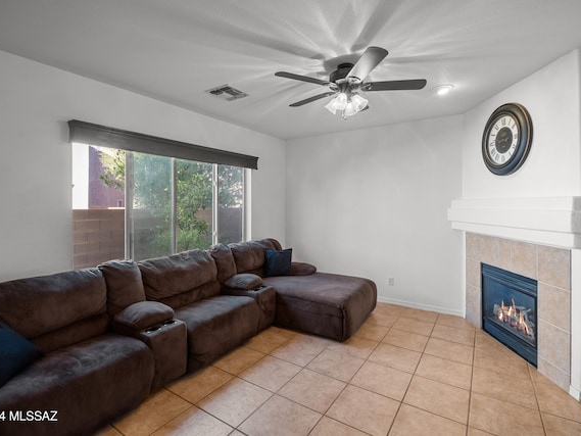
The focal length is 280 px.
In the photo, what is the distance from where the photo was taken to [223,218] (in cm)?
426

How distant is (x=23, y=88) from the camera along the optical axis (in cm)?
231

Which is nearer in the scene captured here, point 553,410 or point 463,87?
point 553,410

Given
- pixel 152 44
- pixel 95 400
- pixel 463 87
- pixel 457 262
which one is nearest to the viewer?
pixel 95 400

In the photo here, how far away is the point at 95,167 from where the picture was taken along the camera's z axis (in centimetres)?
287

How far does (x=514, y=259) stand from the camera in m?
2.79

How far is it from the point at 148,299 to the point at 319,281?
1.99 meters

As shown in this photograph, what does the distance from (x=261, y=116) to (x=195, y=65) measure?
4.78ft

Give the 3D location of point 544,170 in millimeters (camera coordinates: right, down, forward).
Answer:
(2219, -418, 2416)

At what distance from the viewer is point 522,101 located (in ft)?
8.70

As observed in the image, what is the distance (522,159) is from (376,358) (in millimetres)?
2355

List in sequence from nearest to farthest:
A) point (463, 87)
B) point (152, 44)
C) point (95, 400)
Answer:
point (95, 400) → point (152, 44) → point (463, 87)

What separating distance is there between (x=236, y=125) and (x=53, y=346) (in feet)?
10.8

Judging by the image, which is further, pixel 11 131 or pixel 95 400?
pixel 11 131

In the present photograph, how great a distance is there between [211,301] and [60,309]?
1.28 meters

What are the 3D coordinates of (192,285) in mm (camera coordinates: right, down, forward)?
(-1052, 725, 3044)

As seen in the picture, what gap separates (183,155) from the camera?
11.3 feet

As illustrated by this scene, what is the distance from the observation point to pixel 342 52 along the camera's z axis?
7.02 feet

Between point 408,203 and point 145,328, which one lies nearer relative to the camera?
point 145,328

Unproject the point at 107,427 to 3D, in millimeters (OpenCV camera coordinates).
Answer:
(-1203, 1380, 1874)

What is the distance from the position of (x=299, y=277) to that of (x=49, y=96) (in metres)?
3.25

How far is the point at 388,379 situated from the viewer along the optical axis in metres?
2.38

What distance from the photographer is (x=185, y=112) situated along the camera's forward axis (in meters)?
3.52
